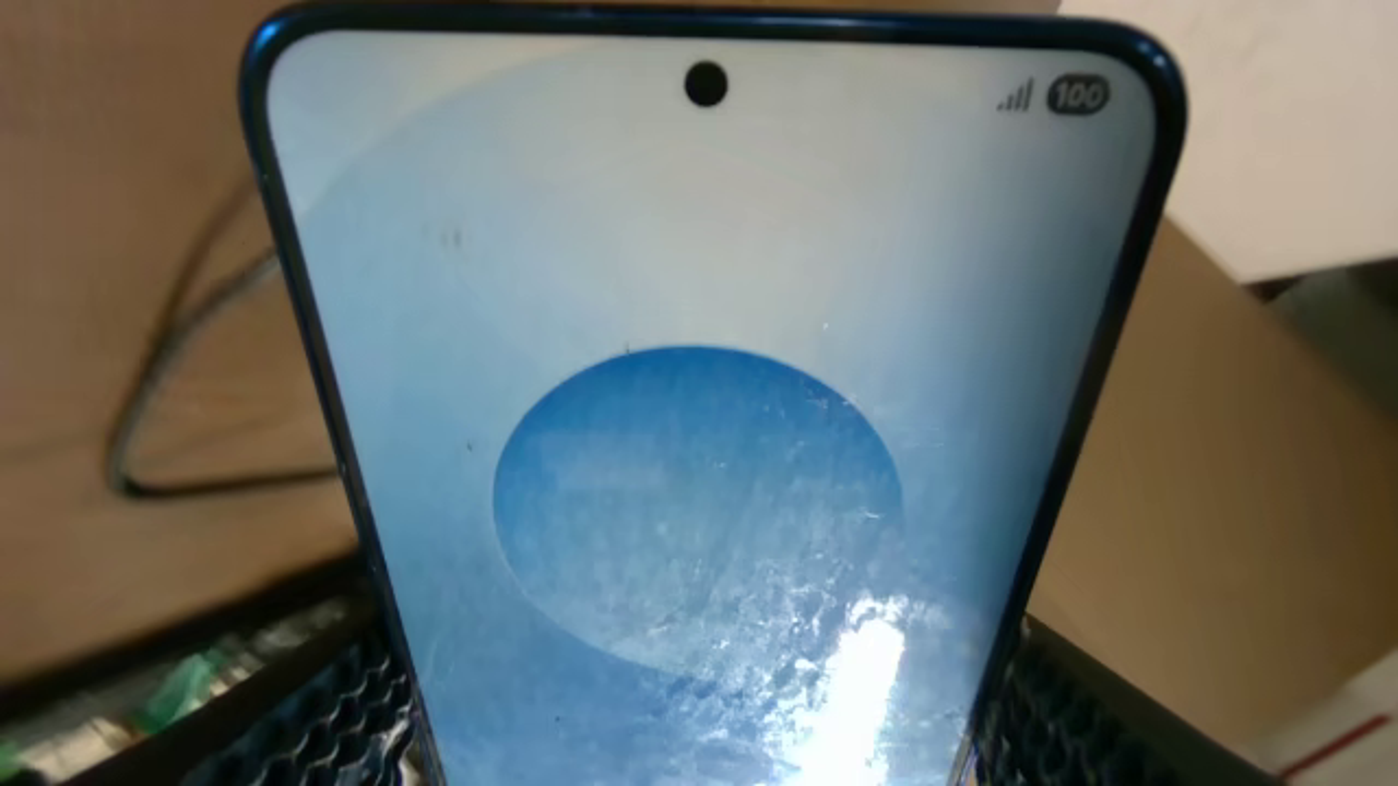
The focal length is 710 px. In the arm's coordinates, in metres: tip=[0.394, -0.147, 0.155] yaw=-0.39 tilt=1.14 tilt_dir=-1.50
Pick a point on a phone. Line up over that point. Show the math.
Phone: pixel (715, 252)
Where the gripper would land: (697, 644)
Offset right in the picture ≈ 0.030 m
Offset up in the picture ≈ 0.038 m
Picture right, in the arm's axes = (cos(yaw), sin(yaw)) = (cos(-0.39), sin(-0.39)) = (0.925, -0.380)
Picture up, in the arm's axes = (-sin(yaw), cos(yaw)) = (0.380, 0.925)
Move = offset right × picture right + offset up × picture up = 0.030 × (0.925, -0.380) + 0.038 × (0.380, 0.925) = (0.042, 0.024) m
Goal = tip + move = (0.394, -0.147) + (0.042, 0.024) = (0.436, -0.123) m
Distance to move = √(0.042² + 0.024²) = 0.048 m
Lined up before the move (within 0.02 m)? 0.048 ≥ 0.02, so no
